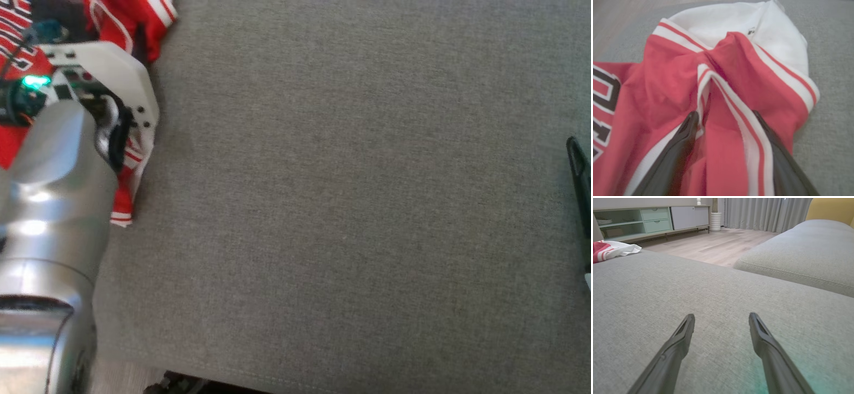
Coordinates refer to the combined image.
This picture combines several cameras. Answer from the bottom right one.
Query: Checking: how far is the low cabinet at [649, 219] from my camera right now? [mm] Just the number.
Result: 1872
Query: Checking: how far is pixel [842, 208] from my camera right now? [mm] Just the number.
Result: 1852
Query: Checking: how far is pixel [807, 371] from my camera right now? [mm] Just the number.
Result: 94
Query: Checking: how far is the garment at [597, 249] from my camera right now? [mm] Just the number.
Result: 324
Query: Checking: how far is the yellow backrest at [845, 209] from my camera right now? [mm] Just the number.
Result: 1839
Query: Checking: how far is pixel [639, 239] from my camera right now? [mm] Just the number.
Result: 2147
